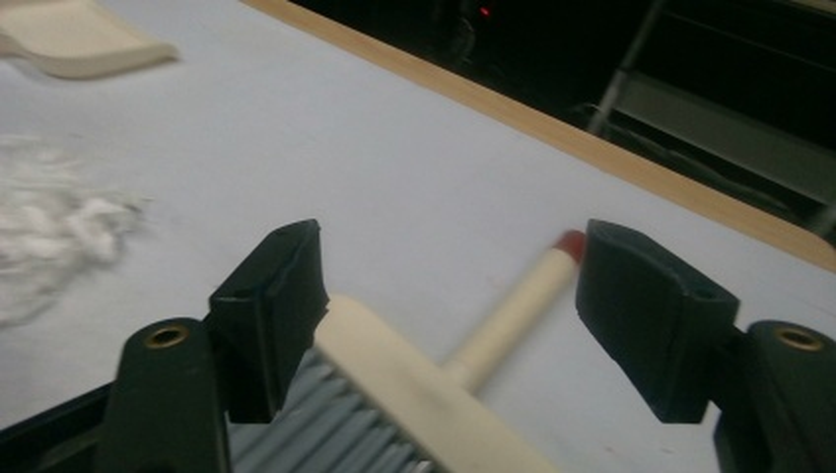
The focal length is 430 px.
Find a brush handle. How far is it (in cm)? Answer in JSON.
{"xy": [474, 361], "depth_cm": 21.8}
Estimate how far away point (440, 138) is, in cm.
37.0
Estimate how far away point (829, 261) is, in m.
0.358
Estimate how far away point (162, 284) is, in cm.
22.2
